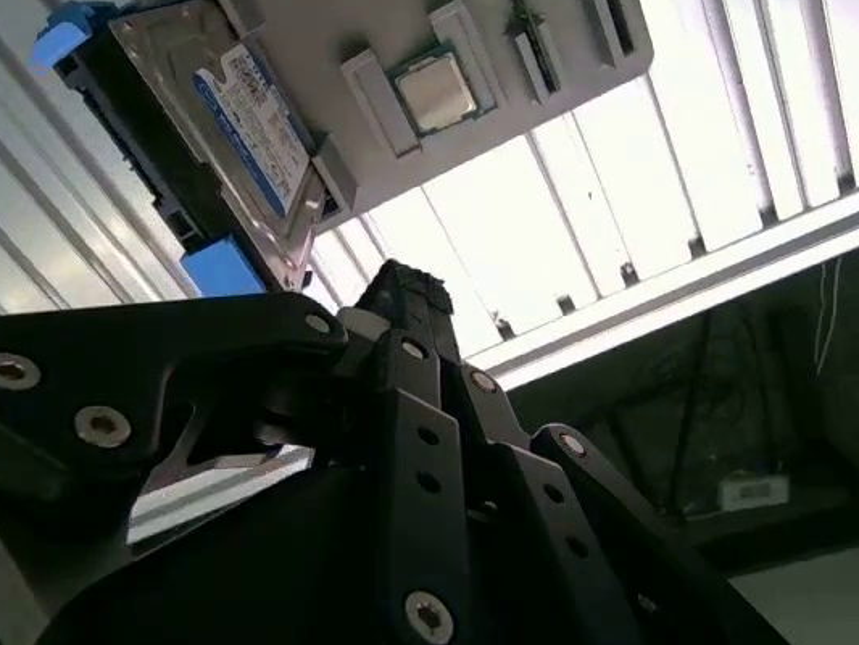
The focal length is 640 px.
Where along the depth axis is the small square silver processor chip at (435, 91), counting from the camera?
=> The camera is 12.3 in from the small square silver processor chip at (435, 91).
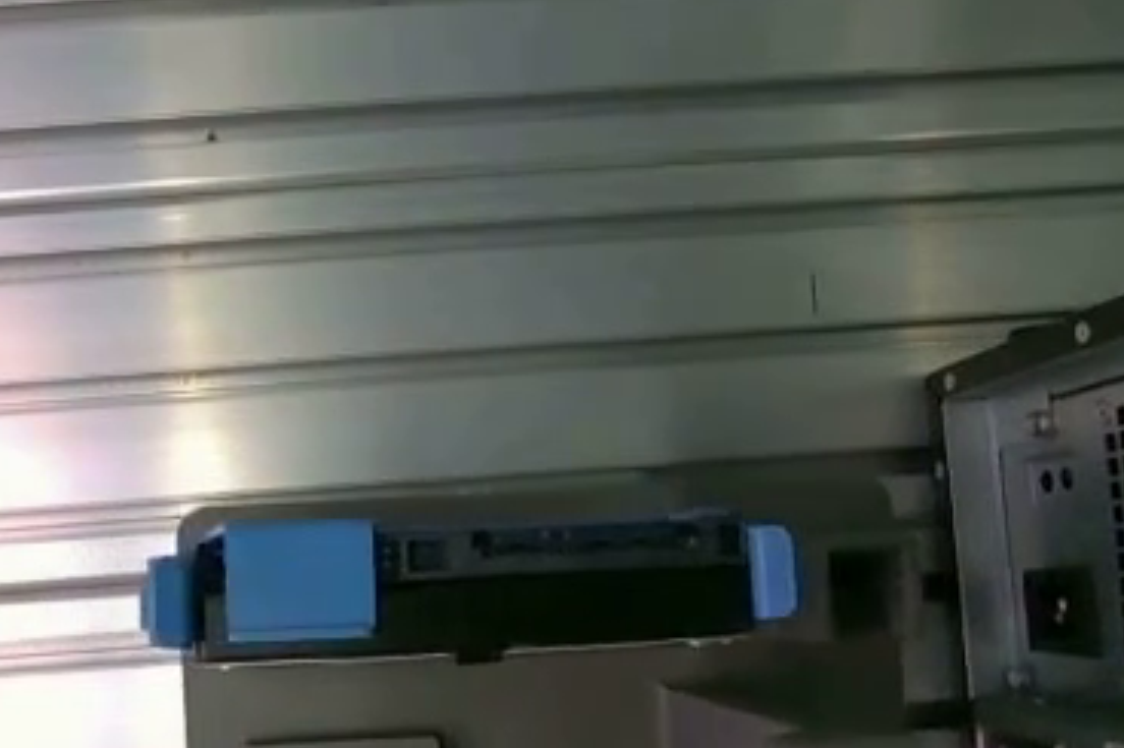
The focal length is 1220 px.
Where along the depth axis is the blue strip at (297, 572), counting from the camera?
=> The camera is 8.4 in from the blue strip at (297, 572).
